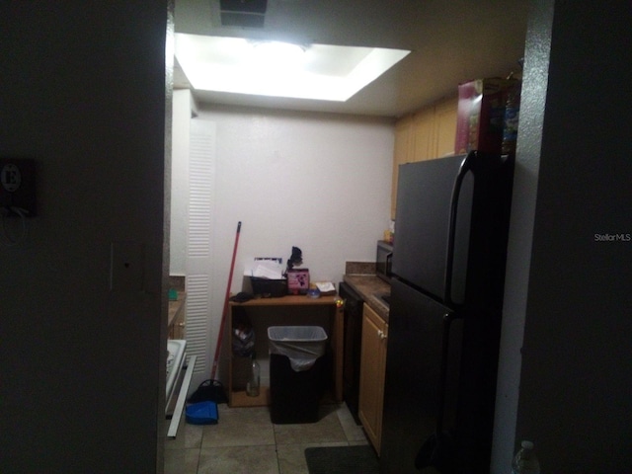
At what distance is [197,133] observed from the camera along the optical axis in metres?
2.86

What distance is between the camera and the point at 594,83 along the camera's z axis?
3.42 feet

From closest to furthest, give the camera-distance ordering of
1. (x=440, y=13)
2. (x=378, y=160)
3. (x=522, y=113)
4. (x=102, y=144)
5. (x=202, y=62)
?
(x=102, y=144)
(x=522, y=113)
(x=440, y=13)
(x=202, y=62)
(x=378, y=160)

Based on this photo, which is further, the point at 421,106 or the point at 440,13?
the point at 421,106

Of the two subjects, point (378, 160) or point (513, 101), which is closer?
point (513, 101)

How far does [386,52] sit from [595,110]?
1.21 metres

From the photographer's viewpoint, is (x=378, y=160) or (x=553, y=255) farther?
(x=378, y=160)

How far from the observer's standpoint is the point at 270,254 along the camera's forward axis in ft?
10.2

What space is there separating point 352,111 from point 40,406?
2.68m

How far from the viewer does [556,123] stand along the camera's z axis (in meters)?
1.02

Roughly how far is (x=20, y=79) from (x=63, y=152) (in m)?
0.19

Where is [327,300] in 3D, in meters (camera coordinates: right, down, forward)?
(0.09, 0.49, 2.94)

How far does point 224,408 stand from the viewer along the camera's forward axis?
2.83 metres

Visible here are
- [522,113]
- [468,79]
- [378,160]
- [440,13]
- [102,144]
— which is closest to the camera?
[102,144]

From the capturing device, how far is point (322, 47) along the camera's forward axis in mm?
2232

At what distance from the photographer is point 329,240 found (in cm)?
320

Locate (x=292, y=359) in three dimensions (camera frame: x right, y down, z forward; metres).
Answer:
(-0.16, 0.84, 2.63)

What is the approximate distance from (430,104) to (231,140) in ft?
4.87

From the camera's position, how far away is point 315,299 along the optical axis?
9.64ft

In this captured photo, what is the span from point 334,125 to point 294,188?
60 centimetres

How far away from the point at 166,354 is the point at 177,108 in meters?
2.06

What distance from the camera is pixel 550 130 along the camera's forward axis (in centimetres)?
102

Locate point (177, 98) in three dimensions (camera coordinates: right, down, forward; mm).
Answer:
(-929, -929, 2584)
